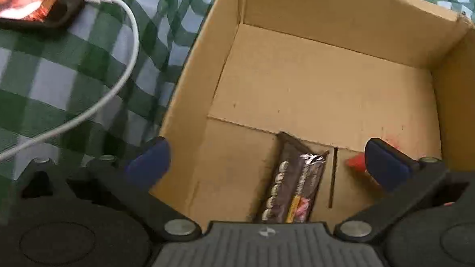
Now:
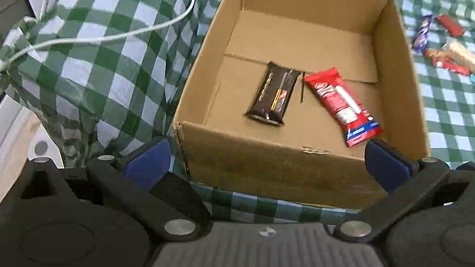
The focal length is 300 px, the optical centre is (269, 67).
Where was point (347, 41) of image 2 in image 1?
[399, 83]
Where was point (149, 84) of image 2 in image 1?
hidden
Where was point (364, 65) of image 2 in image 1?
[423, 128]
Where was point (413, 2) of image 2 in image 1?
[472, 9]
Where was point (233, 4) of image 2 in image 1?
[221, 31]
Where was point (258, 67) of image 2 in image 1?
[261, 140]
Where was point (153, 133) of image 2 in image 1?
hidden
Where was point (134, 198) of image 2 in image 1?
on the gripper
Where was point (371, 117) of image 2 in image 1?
hidden
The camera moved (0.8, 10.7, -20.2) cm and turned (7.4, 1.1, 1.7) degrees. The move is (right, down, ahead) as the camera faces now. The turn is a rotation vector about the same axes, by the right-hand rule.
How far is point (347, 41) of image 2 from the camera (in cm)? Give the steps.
Same point in image 1: (399, 83)
Lens distortion: too large to triangulate
Depth by eye ≈ 53.6 cm
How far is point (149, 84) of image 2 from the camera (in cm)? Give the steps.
Same point in image 1: hidden, so can't triangulate
Depth by eye ≈ 35.2 cm
